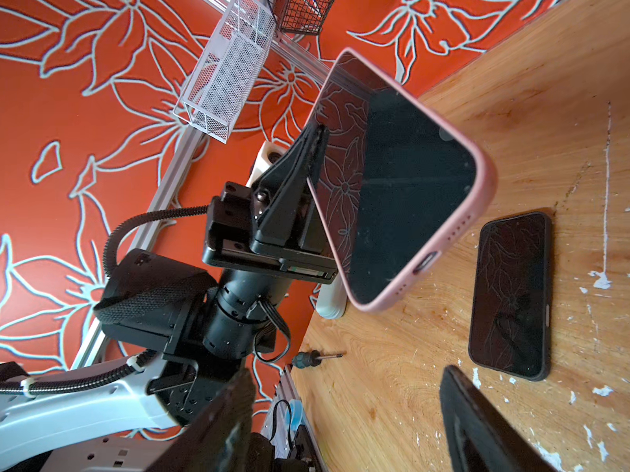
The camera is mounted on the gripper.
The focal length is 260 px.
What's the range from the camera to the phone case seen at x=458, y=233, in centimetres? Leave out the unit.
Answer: 8.9
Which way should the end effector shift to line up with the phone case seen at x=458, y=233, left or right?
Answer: right
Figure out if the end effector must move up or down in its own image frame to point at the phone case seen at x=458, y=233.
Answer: up
